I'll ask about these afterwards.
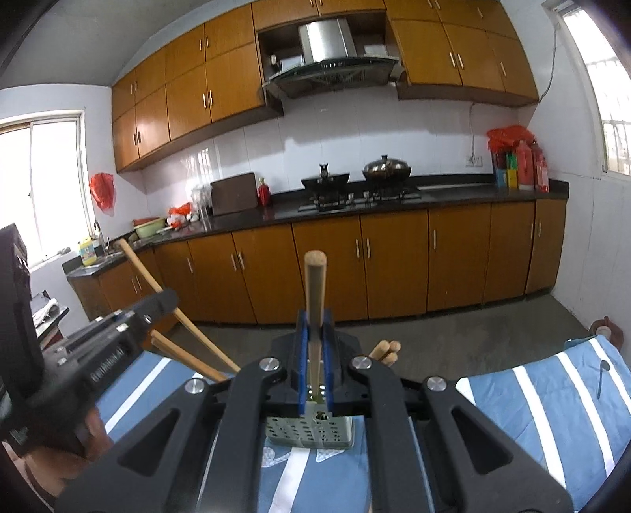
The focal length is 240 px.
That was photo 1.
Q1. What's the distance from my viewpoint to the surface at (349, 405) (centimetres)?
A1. 7

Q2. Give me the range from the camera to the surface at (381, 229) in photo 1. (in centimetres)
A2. 124

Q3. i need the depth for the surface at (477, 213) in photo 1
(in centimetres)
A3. 111

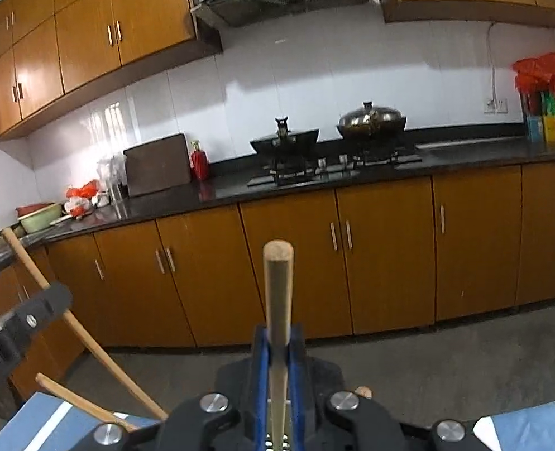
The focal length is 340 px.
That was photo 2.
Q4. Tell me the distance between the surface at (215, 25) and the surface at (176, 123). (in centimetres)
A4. 59

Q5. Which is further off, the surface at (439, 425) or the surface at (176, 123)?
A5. surface at (176, 123)

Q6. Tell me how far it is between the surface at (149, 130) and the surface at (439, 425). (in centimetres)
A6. 205

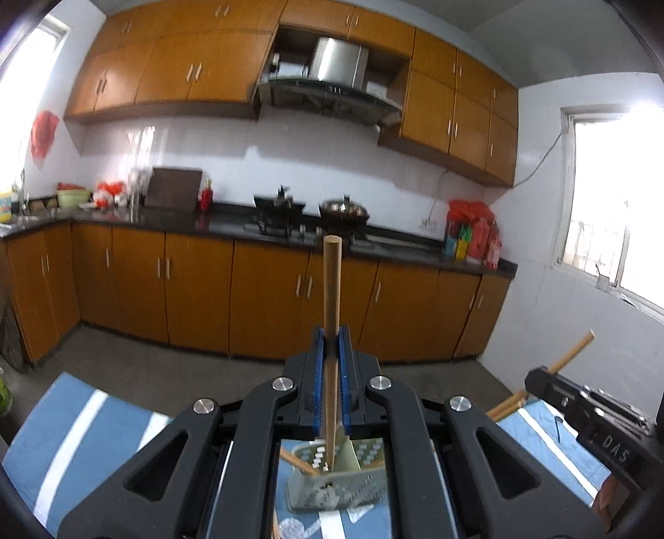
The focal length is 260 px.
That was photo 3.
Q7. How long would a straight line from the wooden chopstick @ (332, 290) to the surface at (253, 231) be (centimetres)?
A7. 125

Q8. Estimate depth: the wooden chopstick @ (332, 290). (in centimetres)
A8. 11

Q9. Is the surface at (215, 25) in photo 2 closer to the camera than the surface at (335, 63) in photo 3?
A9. No

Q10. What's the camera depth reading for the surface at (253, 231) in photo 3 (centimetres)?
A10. 127

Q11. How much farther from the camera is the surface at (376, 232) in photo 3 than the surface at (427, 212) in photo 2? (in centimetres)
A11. 64

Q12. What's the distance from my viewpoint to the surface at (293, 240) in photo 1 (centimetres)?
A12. 134

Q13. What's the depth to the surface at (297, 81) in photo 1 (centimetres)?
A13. 121

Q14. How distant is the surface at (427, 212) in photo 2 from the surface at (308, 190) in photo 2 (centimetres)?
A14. 46

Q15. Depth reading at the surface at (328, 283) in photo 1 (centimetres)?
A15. 141

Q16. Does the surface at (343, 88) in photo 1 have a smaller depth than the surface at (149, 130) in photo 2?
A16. Yes

